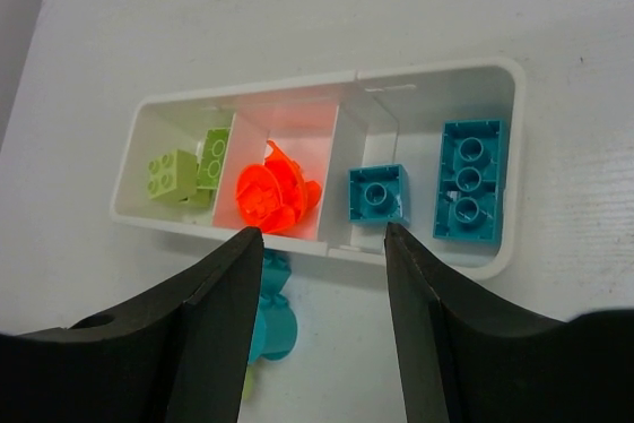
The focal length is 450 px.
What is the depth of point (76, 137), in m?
0.513
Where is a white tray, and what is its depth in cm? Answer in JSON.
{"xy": [338, 122], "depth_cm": 26.1}
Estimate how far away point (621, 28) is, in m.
0.230
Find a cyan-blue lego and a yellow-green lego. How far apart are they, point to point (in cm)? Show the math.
Cyan-blue lego: pixel (474, 156), depth ≈ 23.6 cm
Yellow-green lego: pixel (172, 173), depth ≈ 32.0 cm
Difference across the image ≈ 19.1 cm
Depth difference = 32.0 - 23.6 = 8.4 cm
Straight-line distance = √(difference across the image² + depth difference²) = √(19.1² + 8.4²) = 20.9 cm
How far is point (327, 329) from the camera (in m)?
0.277
